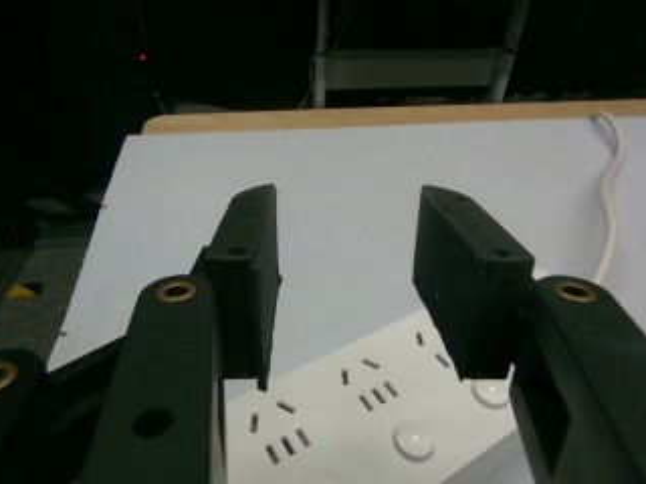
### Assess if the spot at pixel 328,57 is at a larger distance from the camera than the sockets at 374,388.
Yes

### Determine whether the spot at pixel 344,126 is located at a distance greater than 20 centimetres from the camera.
Yes

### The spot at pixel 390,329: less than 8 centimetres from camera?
No

